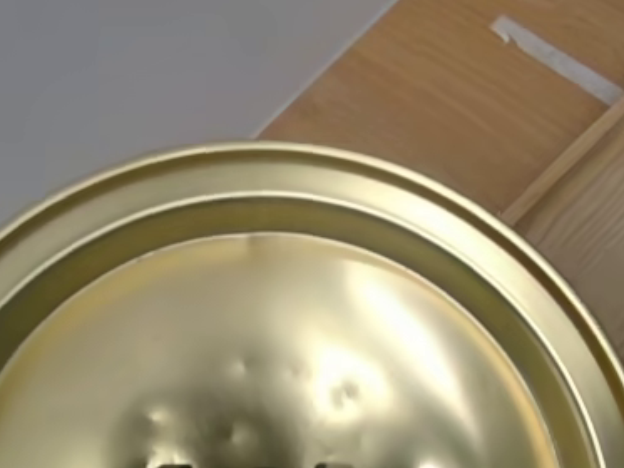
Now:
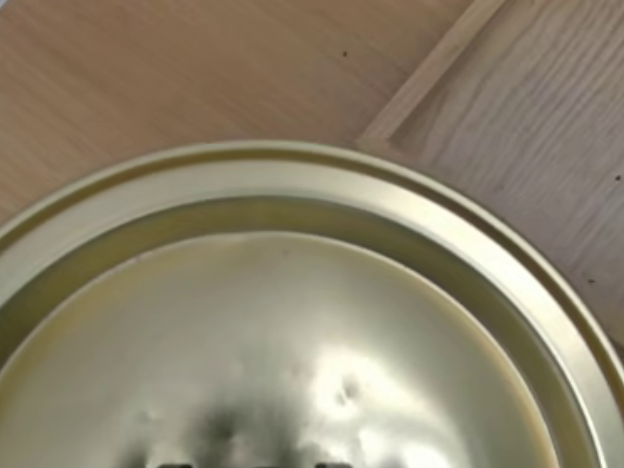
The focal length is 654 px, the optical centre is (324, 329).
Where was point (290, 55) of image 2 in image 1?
hidden
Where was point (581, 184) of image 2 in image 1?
out of view
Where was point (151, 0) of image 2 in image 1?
hidden
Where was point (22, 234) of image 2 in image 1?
moved
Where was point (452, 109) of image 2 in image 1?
[532, 235]
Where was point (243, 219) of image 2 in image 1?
moved
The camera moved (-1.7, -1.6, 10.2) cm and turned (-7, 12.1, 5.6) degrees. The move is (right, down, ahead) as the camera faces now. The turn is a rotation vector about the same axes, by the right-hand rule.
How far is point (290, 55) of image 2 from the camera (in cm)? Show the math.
Match in image 1: hidden, so can't triangulate
Depth ≈ 24.3 cm
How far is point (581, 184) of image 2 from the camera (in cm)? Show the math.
Match in image 1: out of view, so can't triangulate
Depth ≈ 22.5 cm
